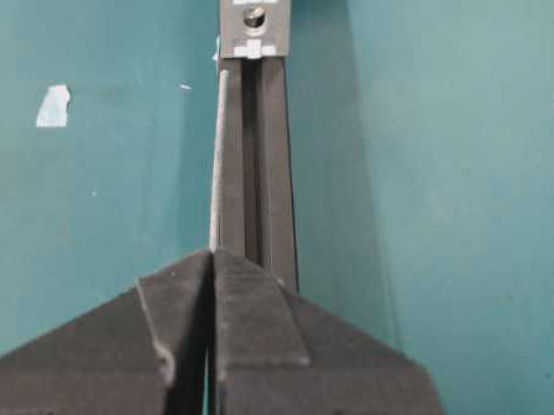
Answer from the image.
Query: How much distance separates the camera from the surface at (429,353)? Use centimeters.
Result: 23.0
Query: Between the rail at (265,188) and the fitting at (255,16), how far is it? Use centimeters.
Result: 5.2
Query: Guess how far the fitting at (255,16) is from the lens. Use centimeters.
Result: 23.2
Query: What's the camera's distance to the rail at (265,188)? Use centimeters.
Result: 21.6
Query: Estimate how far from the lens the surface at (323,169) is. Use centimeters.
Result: 26.5
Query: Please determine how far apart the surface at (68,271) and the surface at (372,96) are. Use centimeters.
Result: 12.0
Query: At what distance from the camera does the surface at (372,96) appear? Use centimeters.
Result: 28.3
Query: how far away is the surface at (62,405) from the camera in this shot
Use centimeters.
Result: 7.4
